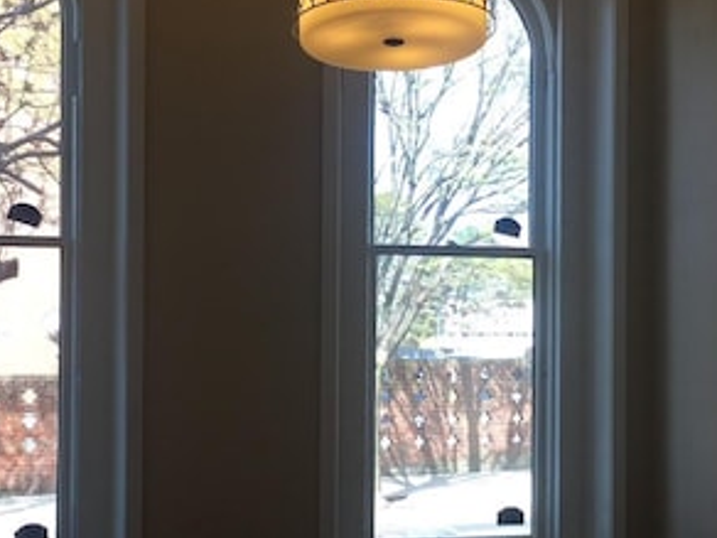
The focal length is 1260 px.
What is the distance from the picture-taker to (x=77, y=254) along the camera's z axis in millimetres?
3899

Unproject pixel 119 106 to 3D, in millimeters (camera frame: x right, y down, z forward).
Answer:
(-725, -491, 3902)

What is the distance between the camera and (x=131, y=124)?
382 centimetres

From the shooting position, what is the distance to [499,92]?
4.26 meters

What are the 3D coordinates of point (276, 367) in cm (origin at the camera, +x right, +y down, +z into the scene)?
(-25, 30, 390)

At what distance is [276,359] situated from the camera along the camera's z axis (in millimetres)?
3902

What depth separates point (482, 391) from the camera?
418cm

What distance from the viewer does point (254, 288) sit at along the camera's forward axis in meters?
3.90

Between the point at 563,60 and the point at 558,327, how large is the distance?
913 mm

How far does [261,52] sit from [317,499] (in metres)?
1.39

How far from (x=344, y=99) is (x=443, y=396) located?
3.35 feet

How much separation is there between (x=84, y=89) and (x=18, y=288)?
64 cm

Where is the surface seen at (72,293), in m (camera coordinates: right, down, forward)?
(-0.87, 0.08, 3.90)

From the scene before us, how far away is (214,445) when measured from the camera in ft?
12.6

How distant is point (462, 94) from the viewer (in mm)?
4218

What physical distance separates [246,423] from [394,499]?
59cm

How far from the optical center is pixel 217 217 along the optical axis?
12.7ft

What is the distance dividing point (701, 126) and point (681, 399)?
34.3 inches
